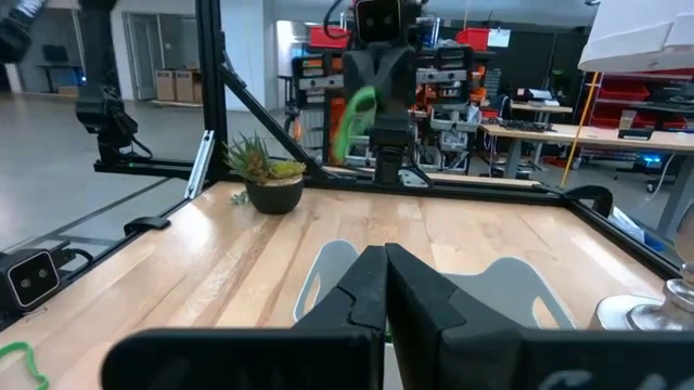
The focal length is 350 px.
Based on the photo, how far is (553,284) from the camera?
17.09 inches

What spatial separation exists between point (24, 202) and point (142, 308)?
3143 mm

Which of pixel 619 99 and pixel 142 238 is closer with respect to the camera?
pixel 142 238

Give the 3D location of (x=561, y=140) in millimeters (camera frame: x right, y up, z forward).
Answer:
(1279, 339, 2095)

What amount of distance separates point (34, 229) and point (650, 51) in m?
2.976

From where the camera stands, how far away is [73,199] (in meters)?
2.672

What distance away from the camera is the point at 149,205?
2.647 metres

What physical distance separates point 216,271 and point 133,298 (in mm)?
88

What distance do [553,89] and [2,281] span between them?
4.159m

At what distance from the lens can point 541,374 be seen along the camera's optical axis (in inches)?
1.37

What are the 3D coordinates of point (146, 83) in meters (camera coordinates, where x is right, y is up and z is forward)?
(-2.758, 1.540, 4.754)

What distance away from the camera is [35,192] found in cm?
276.7

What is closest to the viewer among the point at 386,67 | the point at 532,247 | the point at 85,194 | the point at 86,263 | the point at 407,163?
the point at 386,67

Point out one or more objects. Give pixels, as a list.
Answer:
- band (349,122)

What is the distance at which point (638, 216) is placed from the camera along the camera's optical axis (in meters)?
2.730

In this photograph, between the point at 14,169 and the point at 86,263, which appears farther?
the point at 14,169

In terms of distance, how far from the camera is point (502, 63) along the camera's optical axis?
3508 mm

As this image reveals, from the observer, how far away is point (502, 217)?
632 mm
